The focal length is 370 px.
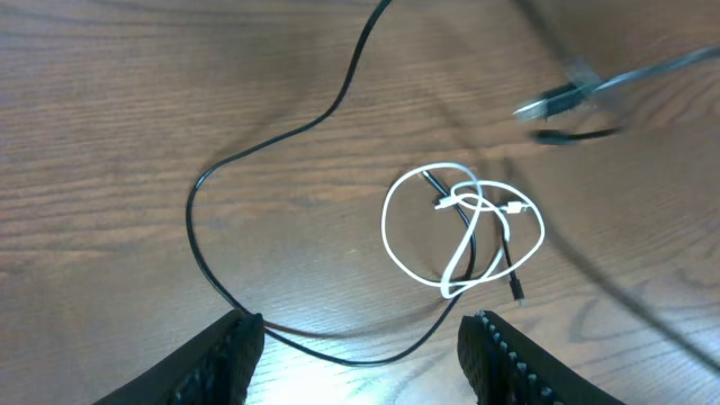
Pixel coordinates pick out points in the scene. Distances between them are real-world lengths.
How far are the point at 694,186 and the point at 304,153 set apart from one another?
0.51 m

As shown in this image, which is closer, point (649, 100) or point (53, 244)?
point (53, 244)

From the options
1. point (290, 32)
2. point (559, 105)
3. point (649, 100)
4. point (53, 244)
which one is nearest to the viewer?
point (53, 244)

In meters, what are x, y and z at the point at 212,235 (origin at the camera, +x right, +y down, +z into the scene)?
(-0.141, 0.031, 0.342)

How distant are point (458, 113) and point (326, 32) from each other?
167 mm

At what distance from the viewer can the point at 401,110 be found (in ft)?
1.29

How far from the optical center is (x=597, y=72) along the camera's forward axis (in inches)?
17.90

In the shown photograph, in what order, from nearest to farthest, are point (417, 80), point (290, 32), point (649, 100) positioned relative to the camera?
point (290, 32), point (417, 80), point (649, 100)

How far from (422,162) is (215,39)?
9.52 inches

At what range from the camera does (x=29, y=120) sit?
12.45 inches

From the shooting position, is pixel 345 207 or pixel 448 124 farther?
pixel 448 124

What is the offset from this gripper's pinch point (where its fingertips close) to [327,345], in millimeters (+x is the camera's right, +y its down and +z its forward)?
(-33, 106, 262)

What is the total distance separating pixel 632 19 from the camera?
0.47 metres

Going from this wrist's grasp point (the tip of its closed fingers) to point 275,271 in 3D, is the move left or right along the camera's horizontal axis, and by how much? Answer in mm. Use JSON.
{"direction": "left", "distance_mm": 84}

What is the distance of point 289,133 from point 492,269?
0.26 meters

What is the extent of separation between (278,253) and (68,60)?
0.26m

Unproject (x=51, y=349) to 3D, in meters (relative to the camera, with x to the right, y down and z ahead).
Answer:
(-0.264, 0.124, 0.307)

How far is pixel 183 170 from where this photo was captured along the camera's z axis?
341 mm

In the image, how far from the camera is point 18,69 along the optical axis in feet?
1.04

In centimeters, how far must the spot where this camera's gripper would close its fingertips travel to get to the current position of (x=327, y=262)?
27.1

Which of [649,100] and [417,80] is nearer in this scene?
[417,80]

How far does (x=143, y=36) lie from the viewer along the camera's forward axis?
342 mm

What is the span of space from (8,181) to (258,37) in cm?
25.3

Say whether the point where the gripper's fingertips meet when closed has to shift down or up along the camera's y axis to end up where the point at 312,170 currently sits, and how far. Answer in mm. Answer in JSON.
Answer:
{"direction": "up", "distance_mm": 66}

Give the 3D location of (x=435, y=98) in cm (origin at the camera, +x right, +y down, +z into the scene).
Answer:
(8.0, -11.5, 40.3)

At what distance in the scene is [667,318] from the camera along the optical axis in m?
0.45

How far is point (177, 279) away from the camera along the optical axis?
0.33m
